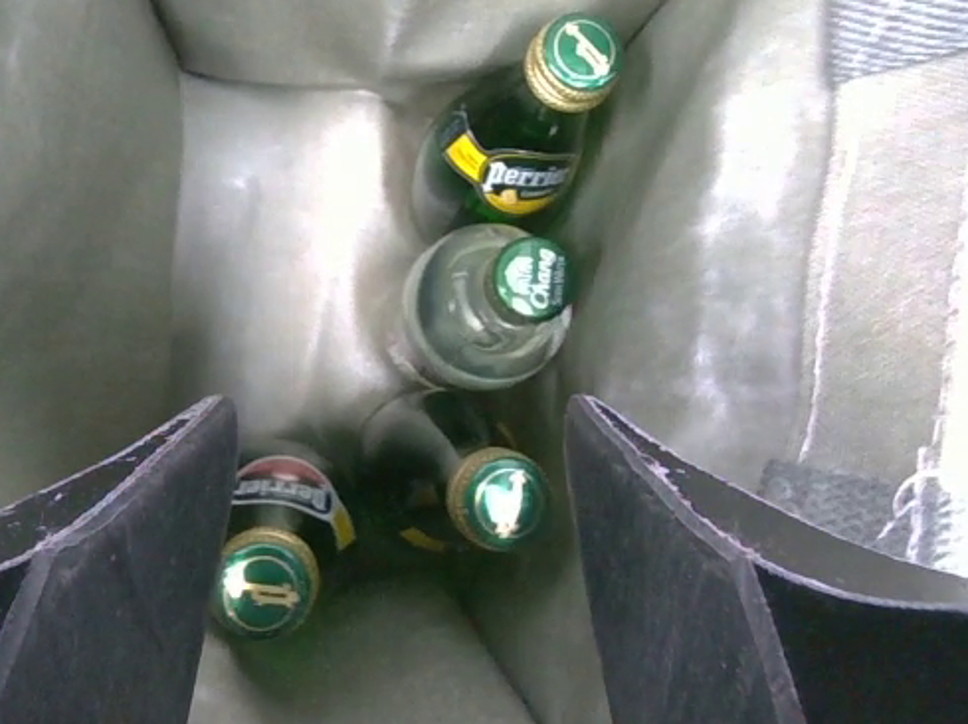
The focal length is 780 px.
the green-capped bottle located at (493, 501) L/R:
Right
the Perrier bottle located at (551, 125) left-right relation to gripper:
Right
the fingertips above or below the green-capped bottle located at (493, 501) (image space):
Above
